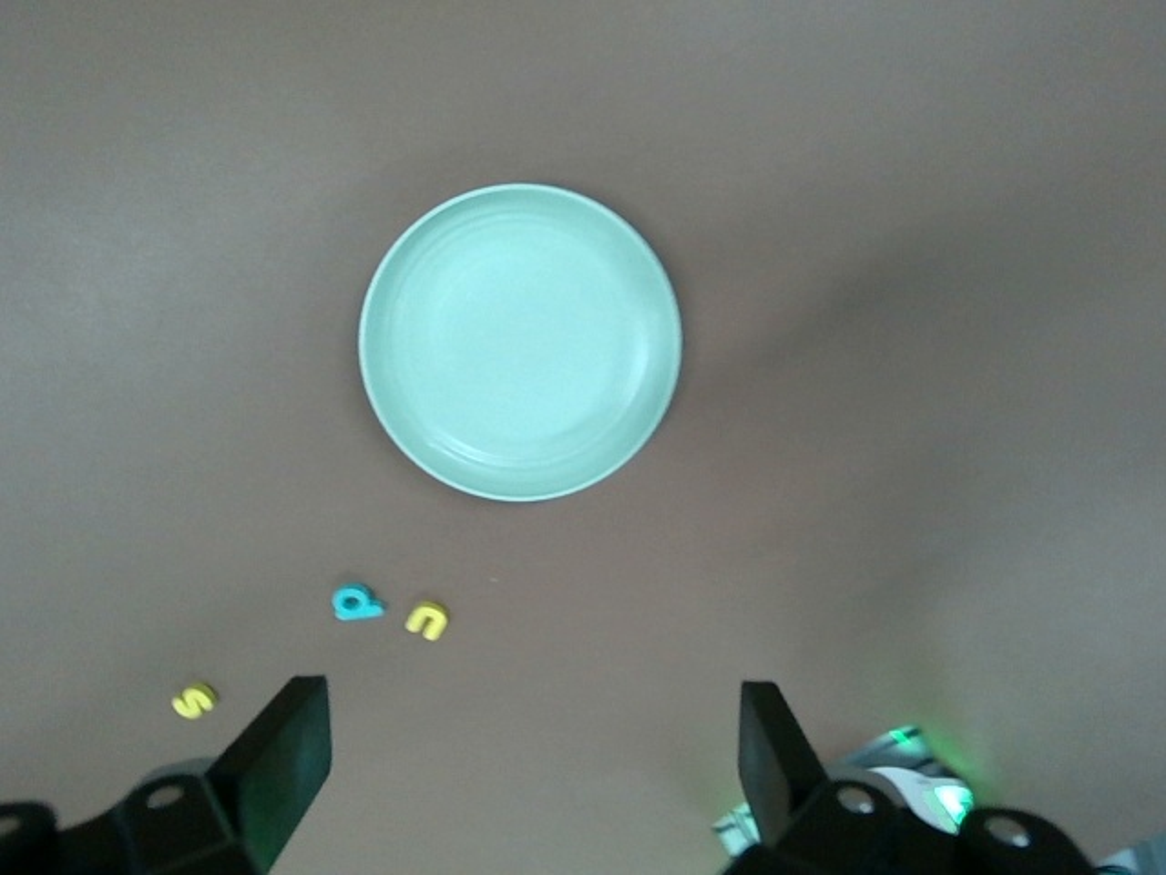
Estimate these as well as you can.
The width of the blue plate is 20 centimeters.
